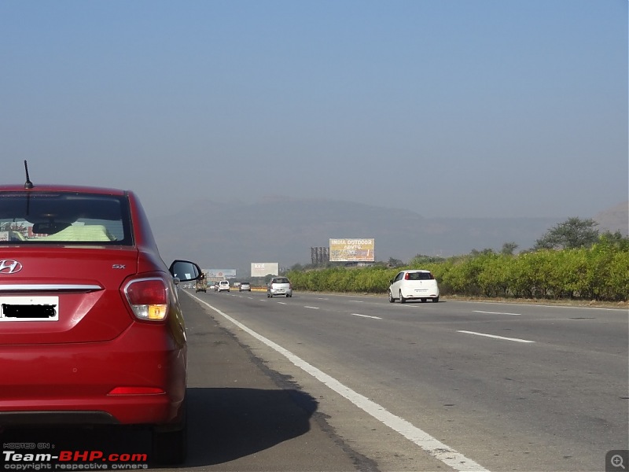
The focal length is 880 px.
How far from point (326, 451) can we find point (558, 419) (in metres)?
2.30

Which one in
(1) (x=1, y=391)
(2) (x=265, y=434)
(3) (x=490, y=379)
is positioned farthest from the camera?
(3) (x=490, y=379)

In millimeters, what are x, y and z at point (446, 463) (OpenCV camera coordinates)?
(880, 1521, 5855)

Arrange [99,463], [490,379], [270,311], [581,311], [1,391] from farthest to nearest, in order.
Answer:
[270,311]
[581,311]
[490,379]
[99,463]
[1,391]

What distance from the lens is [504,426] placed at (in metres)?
7.24

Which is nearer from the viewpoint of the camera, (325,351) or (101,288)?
(101,288)

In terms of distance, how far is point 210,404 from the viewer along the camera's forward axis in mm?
8562

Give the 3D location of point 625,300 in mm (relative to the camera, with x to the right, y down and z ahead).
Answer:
(11108, 2317, 31297)

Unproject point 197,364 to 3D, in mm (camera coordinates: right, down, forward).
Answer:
(-1679, 1849, 12602)

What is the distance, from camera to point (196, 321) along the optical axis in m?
26.2

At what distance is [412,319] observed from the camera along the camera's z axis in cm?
2297

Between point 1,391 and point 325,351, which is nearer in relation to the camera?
point 1,391

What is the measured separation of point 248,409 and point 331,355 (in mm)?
5560

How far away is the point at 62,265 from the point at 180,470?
159cm

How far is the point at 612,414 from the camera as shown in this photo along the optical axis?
7.70m

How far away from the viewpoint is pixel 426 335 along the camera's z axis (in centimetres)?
1717

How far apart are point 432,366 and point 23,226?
7193mm

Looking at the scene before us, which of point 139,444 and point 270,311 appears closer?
point 139,444

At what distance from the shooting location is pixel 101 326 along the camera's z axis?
16.5 ft

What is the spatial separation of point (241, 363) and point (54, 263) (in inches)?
307

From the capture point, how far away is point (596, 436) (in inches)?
265

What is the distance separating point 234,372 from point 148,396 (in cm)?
652

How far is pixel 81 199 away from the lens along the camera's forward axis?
243 inches
